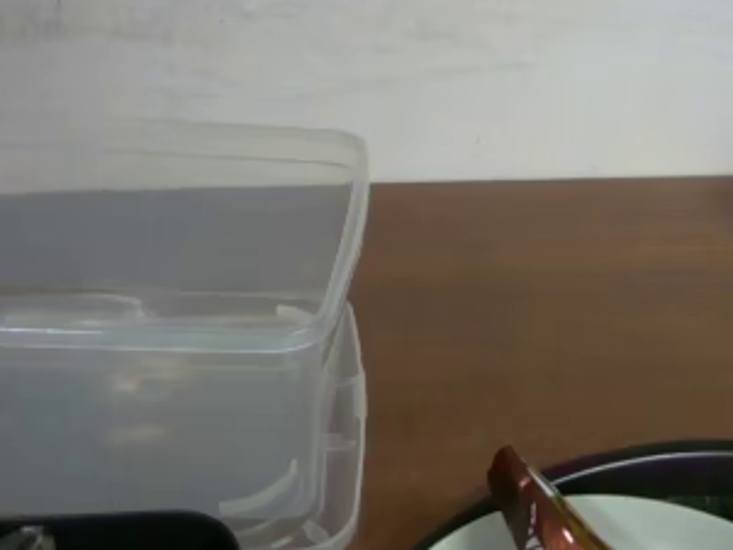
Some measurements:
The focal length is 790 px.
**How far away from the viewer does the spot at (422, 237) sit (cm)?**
55.9

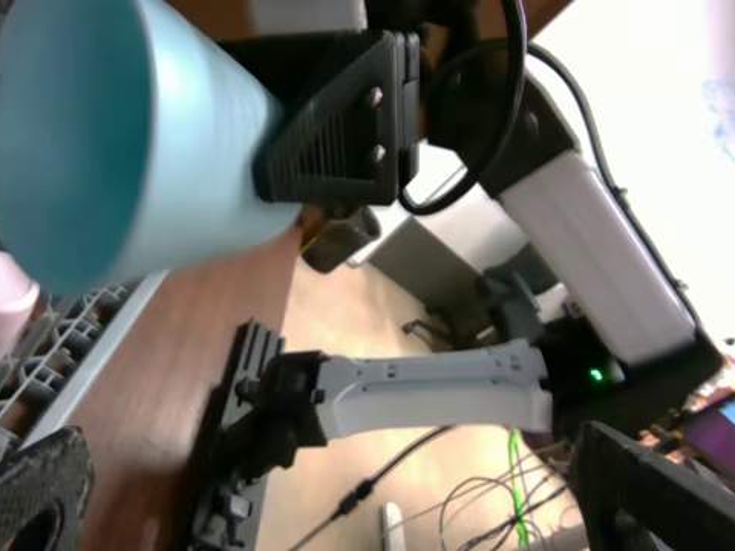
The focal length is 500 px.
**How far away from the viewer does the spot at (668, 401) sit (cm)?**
39.9

